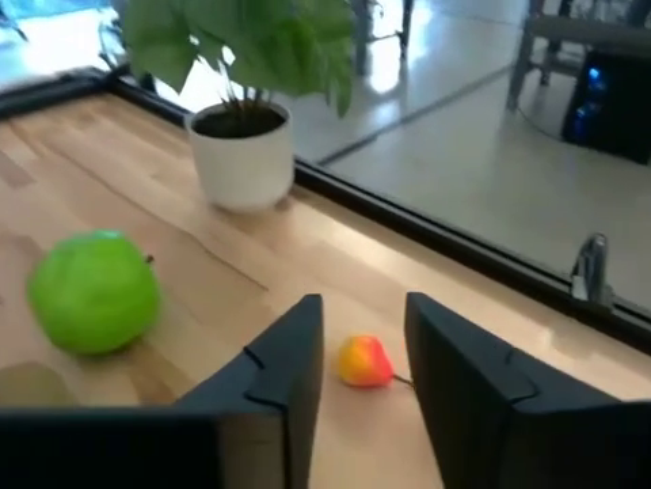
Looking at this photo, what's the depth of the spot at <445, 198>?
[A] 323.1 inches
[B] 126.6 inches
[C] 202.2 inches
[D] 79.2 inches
[D] 79.2 inches
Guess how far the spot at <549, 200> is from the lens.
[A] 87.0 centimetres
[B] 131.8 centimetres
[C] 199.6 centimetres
[C] 199.6 centimetres
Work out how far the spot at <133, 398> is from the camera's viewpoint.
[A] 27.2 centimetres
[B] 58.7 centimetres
[A] 27.2 centimetres
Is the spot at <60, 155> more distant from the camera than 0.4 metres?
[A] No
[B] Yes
[B] Yes
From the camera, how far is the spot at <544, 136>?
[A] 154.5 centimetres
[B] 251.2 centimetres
[B] 251.2 centimetres
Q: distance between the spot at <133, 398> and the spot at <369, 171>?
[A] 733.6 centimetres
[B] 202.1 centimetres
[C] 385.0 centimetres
[B] 202.1 centimetres
